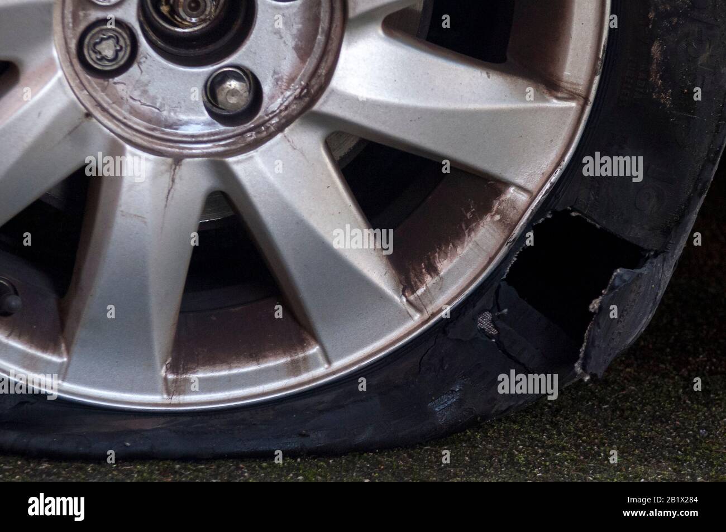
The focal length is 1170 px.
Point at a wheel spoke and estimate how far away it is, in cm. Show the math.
Location: (445, 106)
Edge pixels: (334, 74), (566, 144)
Size in the image = √((566 − 334)² + (144 − 74)²) = 242 px
Actual size ≈ 13.3 cm
Distance = focal length × actual size / size in the image = 1170 × 13.3 / 242 = 64.3 cm
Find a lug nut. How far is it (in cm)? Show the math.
Location: (108, 47)
Edge pixels: (80, 54), (135, 41)
Size in the image = √((135 − 80)² + (54 − 41)²) = 57 px
Actual size ≈ 2.9 cm
Distance = focal length × actual size / size in the image = 1170 × 2.9 / 57 = 59.5 cm
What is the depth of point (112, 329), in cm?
65.4
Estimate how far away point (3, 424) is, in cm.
66.8
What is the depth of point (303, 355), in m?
0.68
